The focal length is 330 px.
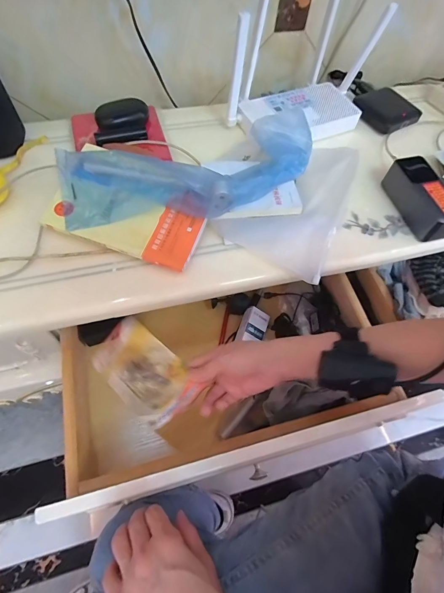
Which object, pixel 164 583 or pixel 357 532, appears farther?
pixel 357 532

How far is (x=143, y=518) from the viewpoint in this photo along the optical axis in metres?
0.30

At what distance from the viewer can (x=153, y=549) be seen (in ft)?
0.85

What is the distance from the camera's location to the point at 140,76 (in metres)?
0.61

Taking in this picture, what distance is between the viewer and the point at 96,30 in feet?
1.76

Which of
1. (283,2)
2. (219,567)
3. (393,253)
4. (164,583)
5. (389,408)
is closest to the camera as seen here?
(164,583)

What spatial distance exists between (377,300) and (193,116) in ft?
1.57

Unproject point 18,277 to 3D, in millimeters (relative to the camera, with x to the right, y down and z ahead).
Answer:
(-263, -24, 425)

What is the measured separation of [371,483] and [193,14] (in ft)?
2.43

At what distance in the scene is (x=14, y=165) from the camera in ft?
1.64

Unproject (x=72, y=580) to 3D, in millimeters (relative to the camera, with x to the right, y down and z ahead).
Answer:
(-299, 566, 656)

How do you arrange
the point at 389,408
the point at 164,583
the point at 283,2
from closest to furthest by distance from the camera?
the point at 164,583 < the point at 389,408 < the point at 283,2

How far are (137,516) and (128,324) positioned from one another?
0.802ft

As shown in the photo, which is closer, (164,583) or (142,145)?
(164,583)

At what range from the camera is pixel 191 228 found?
1.490 ft

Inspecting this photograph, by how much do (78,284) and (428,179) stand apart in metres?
0.53

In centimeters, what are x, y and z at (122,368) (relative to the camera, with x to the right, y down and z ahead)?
(-13.2, 9.6, 43.6)

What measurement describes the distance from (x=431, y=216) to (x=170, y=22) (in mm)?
535

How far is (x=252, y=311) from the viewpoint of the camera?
568 mm

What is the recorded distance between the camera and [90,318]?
0.42 metres

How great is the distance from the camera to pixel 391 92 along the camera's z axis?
2.169 ft

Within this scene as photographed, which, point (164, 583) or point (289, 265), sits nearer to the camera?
point (164, 583)

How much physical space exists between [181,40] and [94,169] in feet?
1.06
